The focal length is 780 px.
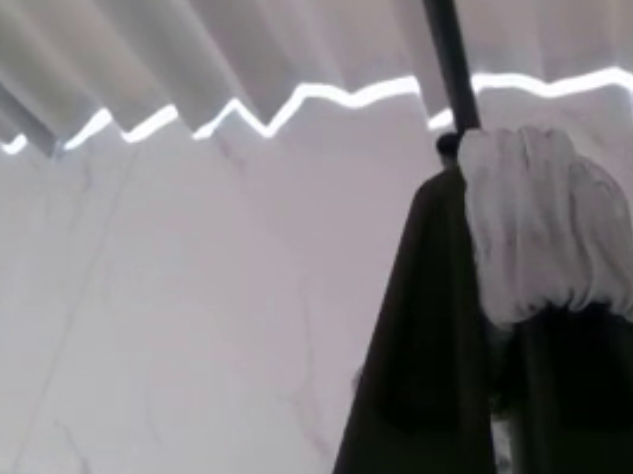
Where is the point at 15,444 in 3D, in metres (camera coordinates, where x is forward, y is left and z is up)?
(1.535, 0.563, -0.393)

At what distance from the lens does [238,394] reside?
142.0 cm

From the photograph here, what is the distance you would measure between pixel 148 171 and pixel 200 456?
68.3 cm

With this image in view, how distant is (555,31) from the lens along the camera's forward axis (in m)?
1.391

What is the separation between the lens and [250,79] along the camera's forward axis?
162.5cm

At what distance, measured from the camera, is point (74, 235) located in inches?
68.79

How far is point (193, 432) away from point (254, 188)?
0.519 m

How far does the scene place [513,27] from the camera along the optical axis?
1404 mm

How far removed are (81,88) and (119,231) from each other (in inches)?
13.38

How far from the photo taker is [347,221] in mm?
1529

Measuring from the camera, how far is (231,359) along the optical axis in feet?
4.800

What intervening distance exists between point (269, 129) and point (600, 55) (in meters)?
0.730

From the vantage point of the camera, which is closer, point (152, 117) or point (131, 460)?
point (131, 460)

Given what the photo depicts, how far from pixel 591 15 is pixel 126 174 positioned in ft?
3.501

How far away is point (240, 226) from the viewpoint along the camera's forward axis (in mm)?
1611

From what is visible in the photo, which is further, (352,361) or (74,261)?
(74,261)

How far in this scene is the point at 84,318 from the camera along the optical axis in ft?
5.326

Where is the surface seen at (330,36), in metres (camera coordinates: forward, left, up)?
(1.504, -0.032, 0.395)

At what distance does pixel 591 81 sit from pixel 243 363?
2.879ft

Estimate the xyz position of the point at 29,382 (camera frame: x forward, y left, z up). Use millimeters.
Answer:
(1589, 557, -287)
